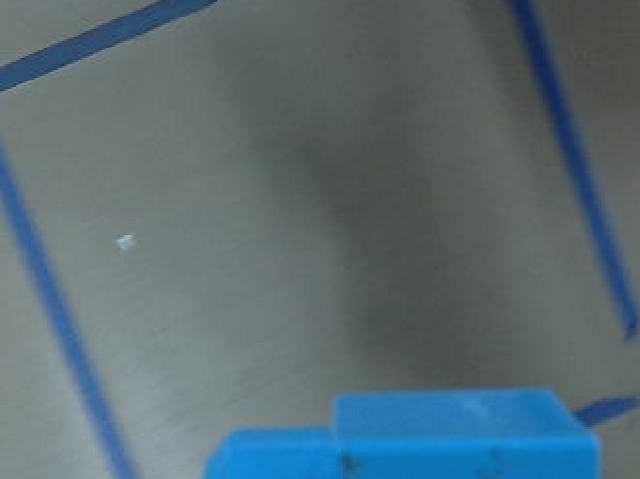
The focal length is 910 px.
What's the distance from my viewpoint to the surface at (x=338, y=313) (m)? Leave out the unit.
0.412
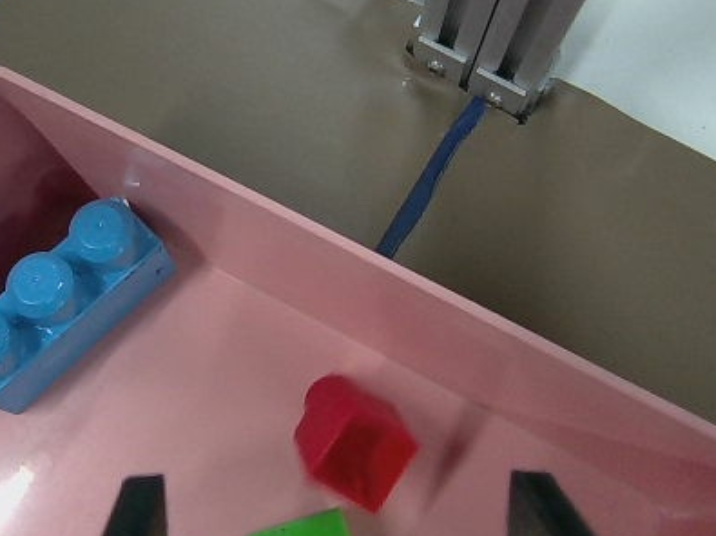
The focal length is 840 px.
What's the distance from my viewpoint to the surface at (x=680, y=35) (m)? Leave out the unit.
0.497
